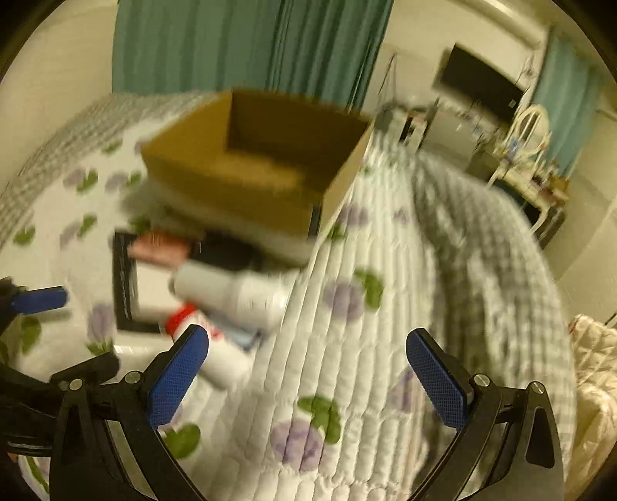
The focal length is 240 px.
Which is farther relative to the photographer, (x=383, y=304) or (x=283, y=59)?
(x=283, y=59)

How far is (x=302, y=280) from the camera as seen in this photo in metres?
0.251

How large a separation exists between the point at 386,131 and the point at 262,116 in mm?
1507

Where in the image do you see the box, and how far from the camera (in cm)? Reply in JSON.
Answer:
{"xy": [262, 165], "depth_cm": 34.6}

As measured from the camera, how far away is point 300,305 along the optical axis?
0.230m

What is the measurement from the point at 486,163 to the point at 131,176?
2.194 meters

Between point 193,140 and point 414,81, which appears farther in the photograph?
point 414,81

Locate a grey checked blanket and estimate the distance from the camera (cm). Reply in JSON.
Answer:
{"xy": [482, 246], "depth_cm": 24.0}

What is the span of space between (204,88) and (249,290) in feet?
5.169

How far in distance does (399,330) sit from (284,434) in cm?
13.9

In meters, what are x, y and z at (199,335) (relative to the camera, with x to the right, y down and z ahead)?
(-0.050, 0.036, 0.099)

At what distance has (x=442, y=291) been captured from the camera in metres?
0.231

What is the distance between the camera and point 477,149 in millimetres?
1485

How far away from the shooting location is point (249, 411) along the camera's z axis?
15.8cm

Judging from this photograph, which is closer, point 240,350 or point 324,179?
point 240,350

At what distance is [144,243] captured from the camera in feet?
0.709

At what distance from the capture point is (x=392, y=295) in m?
0.232

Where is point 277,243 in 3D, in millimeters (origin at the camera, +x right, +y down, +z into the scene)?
(-28, -14, 221)

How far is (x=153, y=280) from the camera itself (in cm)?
18.0
